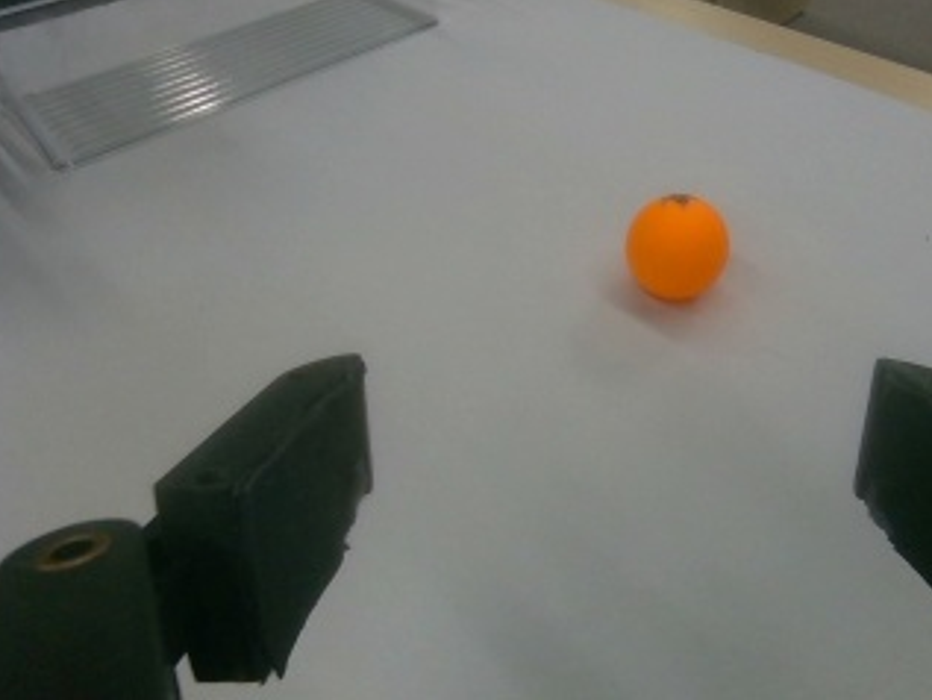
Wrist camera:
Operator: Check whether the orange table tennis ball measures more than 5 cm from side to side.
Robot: no
